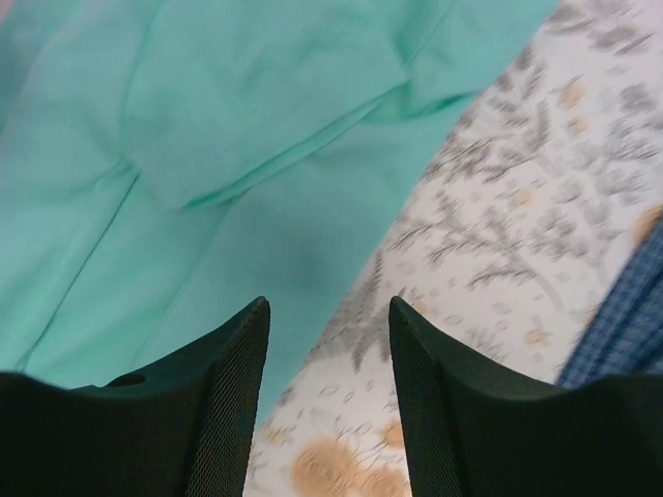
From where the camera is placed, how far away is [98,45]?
22.4 centimetres

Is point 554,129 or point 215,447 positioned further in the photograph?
point 554,129

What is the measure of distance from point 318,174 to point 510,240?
0.126 meters

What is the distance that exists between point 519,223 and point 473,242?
0.031m

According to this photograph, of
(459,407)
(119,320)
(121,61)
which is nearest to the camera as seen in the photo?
(459,407)

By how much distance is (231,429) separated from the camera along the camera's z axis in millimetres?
92

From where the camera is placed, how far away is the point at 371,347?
258 millimetres

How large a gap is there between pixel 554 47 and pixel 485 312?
16.6cm

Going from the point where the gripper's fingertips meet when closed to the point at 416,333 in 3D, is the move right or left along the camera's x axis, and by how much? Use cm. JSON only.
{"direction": "right", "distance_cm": 2.3}

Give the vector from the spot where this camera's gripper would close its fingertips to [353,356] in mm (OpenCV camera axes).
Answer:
(15, 47, 109)

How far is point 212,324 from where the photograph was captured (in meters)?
0.249

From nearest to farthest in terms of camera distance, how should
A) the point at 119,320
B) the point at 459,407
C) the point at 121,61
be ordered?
the point at 459,407
the point at 121,61
the point at 119,320

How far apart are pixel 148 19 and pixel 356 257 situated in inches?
7.02

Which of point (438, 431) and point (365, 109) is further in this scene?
point (365, 109)

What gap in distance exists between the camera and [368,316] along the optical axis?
25.5 centimetres

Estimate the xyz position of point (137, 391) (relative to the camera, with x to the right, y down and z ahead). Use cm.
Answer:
(-3.1, 2.2, 6.5)

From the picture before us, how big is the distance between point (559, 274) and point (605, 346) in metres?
0.055

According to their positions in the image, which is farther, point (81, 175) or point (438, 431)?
point (81, 175)

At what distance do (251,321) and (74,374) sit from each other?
0.200 meters

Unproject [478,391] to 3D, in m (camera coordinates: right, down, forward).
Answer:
(0.023, 0.022, 0.065)

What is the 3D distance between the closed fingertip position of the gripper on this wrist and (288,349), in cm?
11.3

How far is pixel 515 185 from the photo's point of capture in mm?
249

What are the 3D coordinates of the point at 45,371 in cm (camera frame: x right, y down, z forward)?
(-17.8, 7.3, 25.0)

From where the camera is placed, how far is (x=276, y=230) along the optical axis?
24.5 centimetres

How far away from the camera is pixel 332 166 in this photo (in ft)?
0.797

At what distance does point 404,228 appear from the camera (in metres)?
0.250

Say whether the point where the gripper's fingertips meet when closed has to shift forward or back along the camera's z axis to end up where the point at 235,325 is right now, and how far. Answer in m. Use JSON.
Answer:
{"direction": "back", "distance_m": 0.037}
